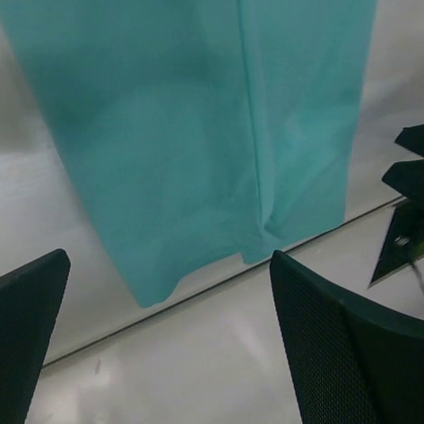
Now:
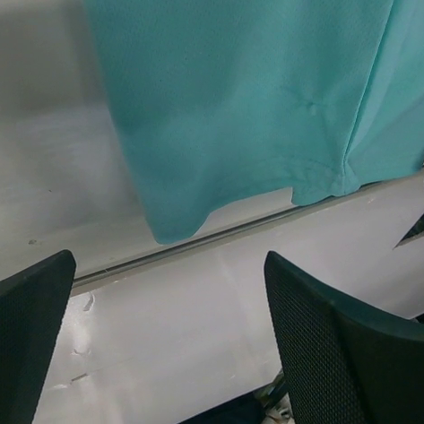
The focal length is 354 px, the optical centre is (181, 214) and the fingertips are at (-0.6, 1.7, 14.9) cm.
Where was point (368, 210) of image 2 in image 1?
[321, 260]
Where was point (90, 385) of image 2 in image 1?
out of view
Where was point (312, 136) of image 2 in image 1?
[239, 215]
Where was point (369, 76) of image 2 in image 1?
[256, 173]
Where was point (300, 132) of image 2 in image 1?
[231, 213]
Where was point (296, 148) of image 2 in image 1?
[232, 224]
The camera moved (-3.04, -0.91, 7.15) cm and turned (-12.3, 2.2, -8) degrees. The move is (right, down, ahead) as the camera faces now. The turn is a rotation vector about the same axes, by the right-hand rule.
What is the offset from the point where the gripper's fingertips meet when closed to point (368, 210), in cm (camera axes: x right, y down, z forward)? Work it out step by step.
Same point in image 1: (321, 260)
Lens distortion: small
With the camera's turn undone = (321, 260) rotated by (12.3, -2.2, 8) degrees = (302, 201)
Shift in x = 302 - 368 = -66 px
Pixels from centre = 302 - 181 = 121 px
Depth = (focal length * move right - pixels from centre * move ahead) / shift = (354 * (-3.04) - 121 * 7.15) / (-66) = (-1076.16 - 865.15) / (-66) = -1941.31 / (-66) = 29.4 cm
Right of the camera ≈ 15.8 cm
Down from the camera ≈ -0.4 cm
From the fingertips = (right, down, depth) - fingertips = (15.8, -0.4, 29.4) - (-0.6, 1.7, 14.9) = (16.4, -2.1, 14.5) cm
Would the fingertips close on that exact spot? no
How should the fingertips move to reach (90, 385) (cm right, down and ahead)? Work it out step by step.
Same point in image 1: out of view, so can't triangulate
Estimated depth ≈ 34.7 cm
Right of the camera ≈ -9.0 cm
Down from the camera ≈ 16.9 cm
From the fingertips = (right, down, depth) - fingertips = (-9.0, 16.9, 34.7) - (-0.6, 1.7, 14.9) = (-8.4, 15.2, 19.8) cm
Would the fingertips close on that exact spot? no
